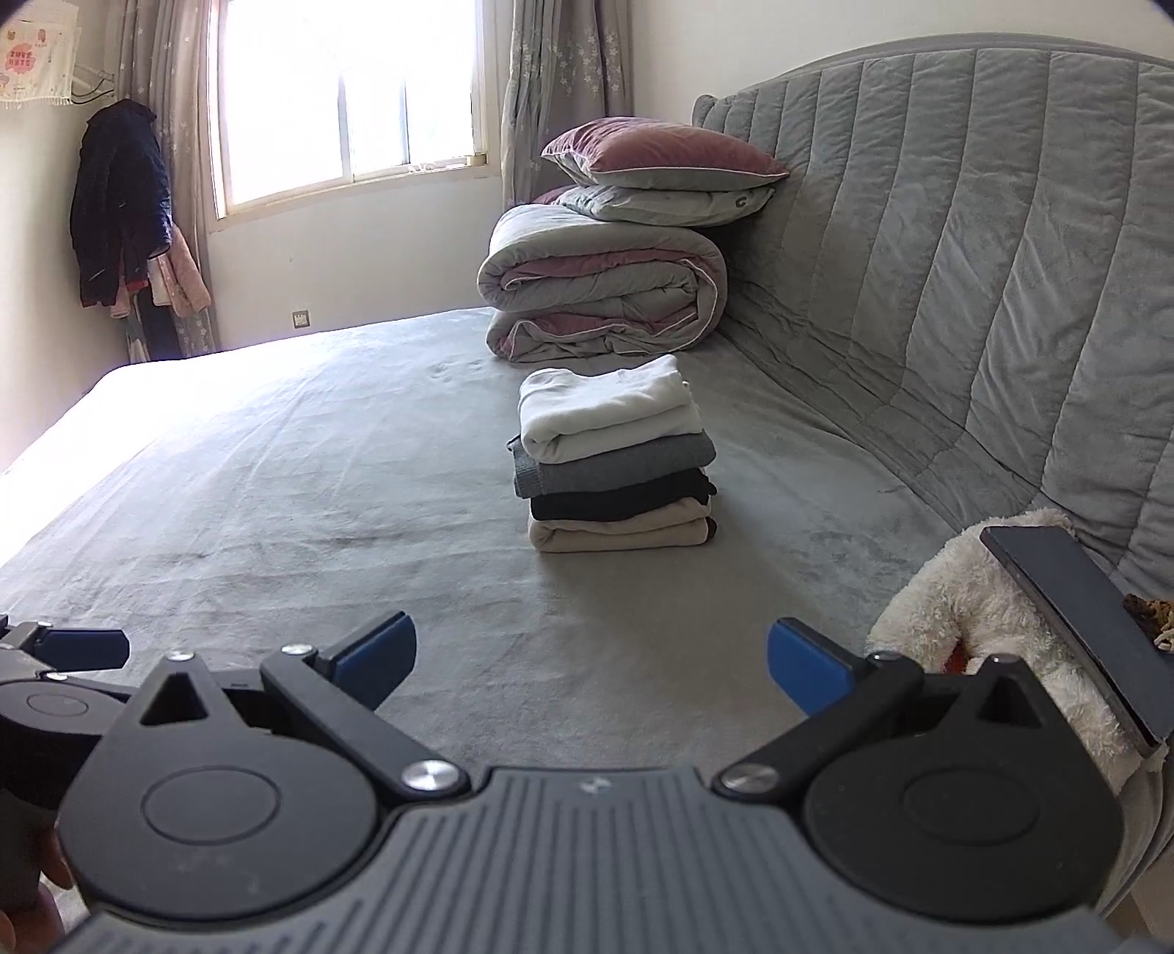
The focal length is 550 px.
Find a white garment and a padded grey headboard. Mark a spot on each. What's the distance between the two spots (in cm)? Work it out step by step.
White garment: pixel (572, 419), depth ≈ 52.3 cm
Padded grey headboard: pixel (955, 276), depth ≈ 56.4 cm
Offset across the image ≈ 54.5 cm
Depth offset = 56.4 − 52.3 = 4.1 cm
Straight-line distance = √(offset across the image² + depth offset²) = √(54.5² + 4.1²) = 54.7 cm
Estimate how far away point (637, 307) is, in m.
1.09
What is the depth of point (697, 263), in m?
1.05
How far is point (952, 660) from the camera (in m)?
0.37
